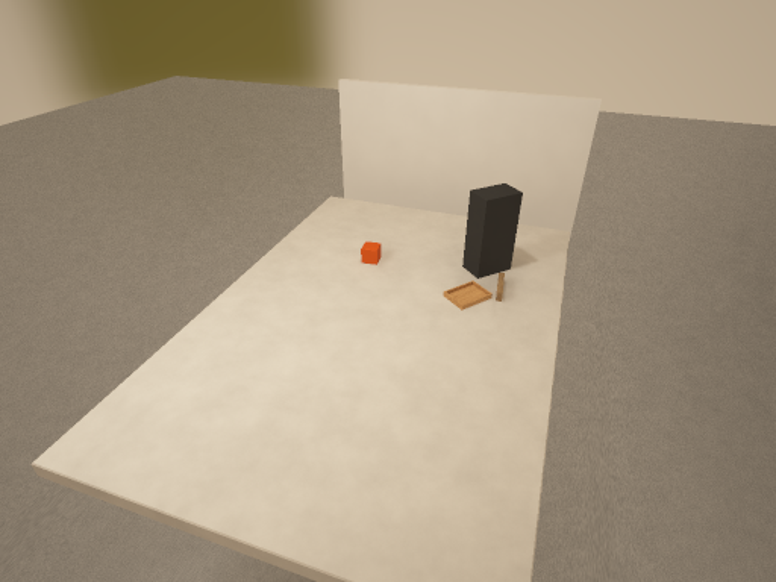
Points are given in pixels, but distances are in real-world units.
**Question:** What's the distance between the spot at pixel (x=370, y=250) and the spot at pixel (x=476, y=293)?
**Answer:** 26.1 cm

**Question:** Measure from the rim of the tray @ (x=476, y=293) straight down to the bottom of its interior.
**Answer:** 0.8 cm

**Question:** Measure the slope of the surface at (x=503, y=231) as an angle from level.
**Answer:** 90 deg

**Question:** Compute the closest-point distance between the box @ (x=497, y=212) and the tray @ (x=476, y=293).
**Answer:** 2.7 cm

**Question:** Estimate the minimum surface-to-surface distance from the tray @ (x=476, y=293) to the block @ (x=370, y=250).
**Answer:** 18.9 cm

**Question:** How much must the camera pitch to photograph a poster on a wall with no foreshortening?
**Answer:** 34 deg

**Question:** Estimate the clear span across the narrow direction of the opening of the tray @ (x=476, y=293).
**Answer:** 5.4 cm

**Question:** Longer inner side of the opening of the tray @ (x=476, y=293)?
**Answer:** 7.4 cm

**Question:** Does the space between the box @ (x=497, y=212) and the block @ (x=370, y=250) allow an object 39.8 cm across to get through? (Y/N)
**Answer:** N

